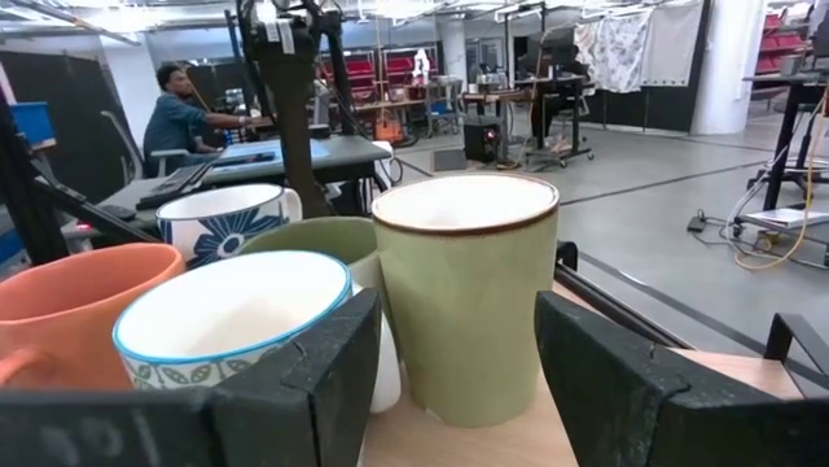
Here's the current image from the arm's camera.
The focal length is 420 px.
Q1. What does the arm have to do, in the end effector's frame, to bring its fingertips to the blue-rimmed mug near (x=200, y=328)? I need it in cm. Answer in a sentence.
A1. It's 9.1 cm to the left, 3.1 cm down and 3.7 cm forward in the gripper's frame.

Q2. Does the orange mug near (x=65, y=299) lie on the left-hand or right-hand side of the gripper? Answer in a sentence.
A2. Relative to the gripper, the orange mug near (x=65, y=299) is on the left.

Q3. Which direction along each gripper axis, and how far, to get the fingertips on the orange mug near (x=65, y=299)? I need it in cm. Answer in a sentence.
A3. It's 20.2 cm to the left, 5.6 cm down and 10.3 cm forward.

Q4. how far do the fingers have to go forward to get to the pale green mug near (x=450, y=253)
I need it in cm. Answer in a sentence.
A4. The approach depth from the fingertips to the pale green mug near (x=450, y=253) is about 6.4 cm.

